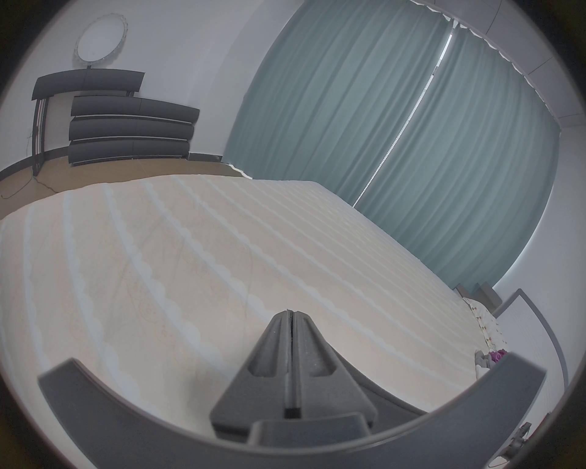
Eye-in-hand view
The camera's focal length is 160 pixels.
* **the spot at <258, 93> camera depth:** 1.37 m.
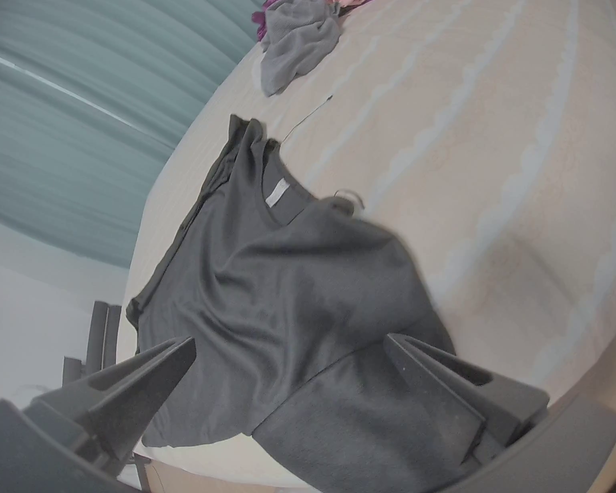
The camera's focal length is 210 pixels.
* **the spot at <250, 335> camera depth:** 0.18 m.
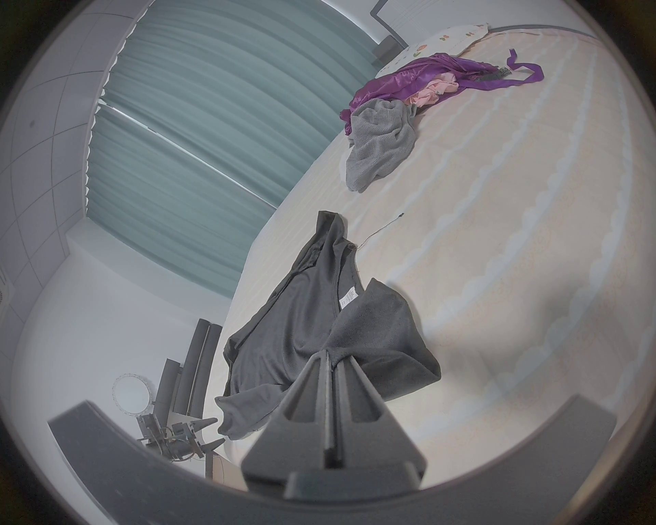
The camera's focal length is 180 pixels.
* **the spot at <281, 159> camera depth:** 1.37 m.
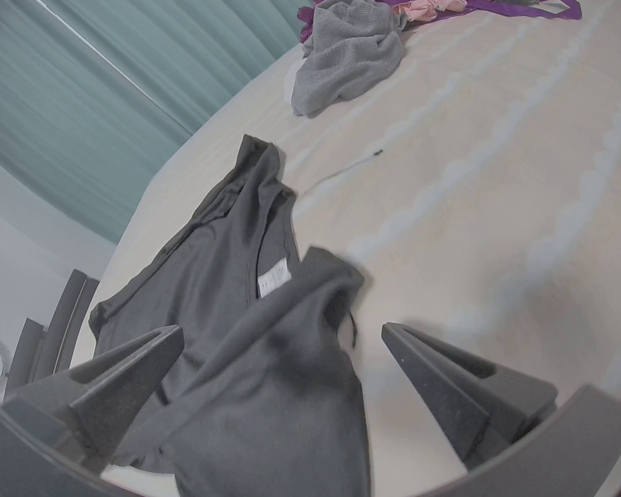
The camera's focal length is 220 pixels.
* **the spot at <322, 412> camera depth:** 0.11 m.
